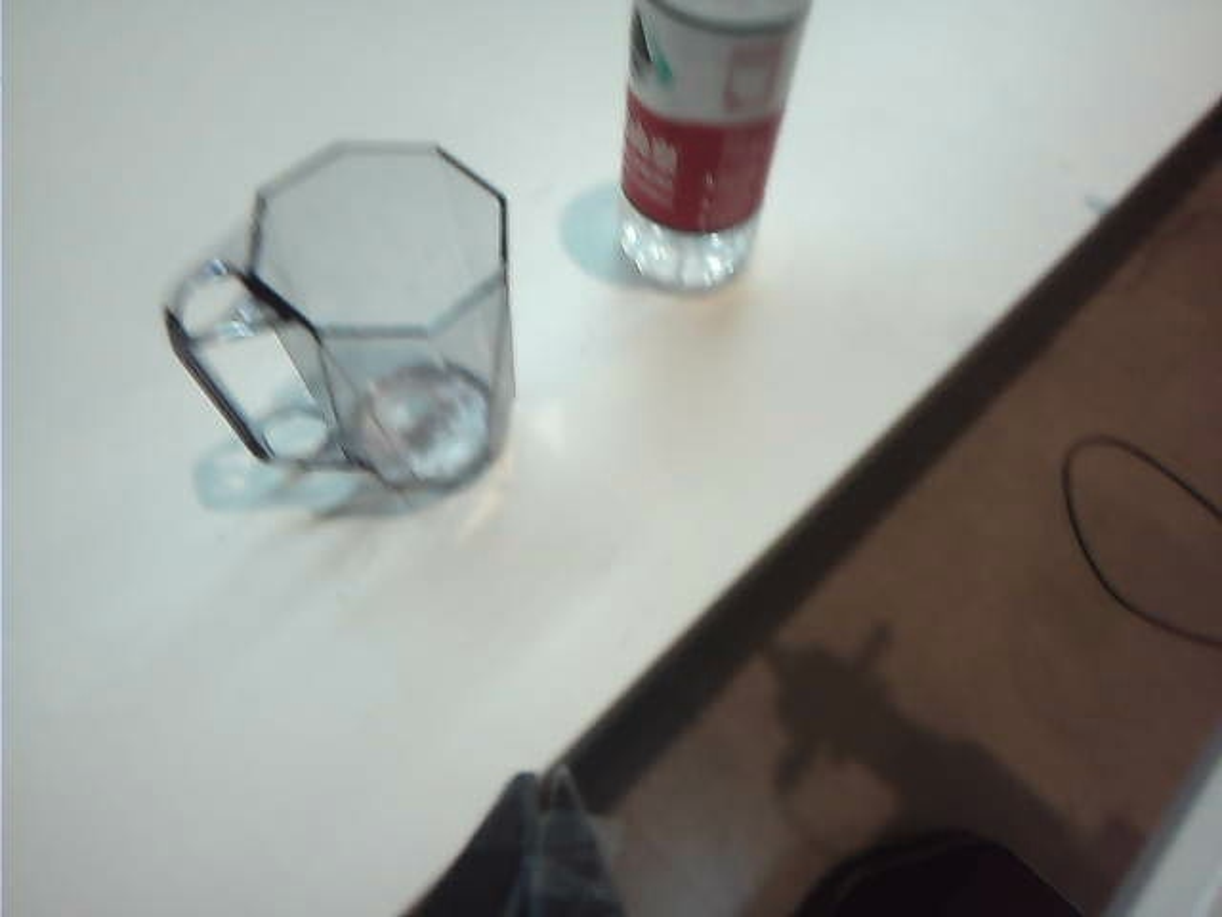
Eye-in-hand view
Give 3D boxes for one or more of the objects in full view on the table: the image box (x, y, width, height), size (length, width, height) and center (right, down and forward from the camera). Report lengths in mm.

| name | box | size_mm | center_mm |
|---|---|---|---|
| clear glass mug | [164, 143, 350, 348] | [149, 107, 105] | [-103, -65, 321] |

